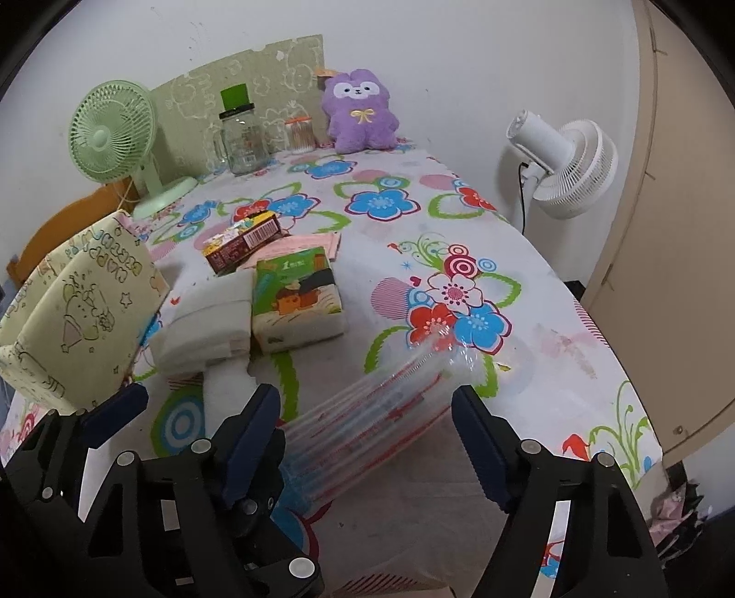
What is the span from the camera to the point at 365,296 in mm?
196

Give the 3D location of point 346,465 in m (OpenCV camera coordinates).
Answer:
(-0.009, 0.070, 0.119)

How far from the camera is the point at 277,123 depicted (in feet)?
1.70

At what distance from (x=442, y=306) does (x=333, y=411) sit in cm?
9.5

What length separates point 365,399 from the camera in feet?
0.47

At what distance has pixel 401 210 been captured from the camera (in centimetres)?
27.9

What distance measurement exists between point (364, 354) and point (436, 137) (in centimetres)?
65.5

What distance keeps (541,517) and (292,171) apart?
50.5 cm

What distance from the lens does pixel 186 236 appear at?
0.31 meters

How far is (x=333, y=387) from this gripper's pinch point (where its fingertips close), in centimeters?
2.8

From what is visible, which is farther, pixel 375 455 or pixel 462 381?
pixel 462 381

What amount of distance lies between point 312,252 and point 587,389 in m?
0.20

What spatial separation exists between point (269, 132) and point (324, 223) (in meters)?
0.46

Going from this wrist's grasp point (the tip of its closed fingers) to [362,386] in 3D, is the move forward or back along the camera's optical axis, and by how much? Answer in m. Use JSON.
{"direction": "forward", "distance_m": 0.019}

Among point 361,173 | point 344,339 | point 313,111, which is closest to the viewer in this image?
point 344,339

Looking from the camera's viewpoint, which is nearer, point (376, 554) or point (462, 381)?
point (376, 554)

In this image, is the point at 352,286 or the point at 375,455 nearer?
the point at 375,455

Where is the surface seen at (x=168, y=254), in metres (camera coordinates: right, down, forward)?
(-0.245, -0.076, 0.286)

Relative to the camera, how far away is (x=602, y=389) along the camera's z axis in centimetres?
12.2

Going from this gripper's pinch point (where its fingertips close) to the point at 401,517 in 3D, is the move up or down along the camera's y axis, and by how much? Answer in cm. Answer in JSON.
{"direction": "down", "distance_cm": 5.1}

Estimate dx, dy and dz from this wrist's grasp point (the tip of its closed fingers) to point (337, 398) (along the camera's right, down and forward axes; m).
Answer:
(-0.016, 0.007, 0.015)

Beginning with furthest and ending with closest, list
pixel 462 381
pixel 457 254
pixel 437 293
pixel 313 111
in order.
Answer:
1. pixel 313 111
2. pixel 457 254
3. pixel 437 293
4. pixel 462 381

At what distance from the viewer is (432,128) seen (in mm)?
572

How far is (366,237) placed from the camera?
247 mm

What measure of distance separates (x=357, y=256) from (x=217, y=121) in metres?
0.58

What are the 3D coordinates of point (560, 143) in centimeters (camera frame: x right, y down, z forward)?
(43.6, -38.4, 43.1)

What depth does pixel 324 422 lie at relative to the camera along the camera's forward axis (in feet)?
0.44
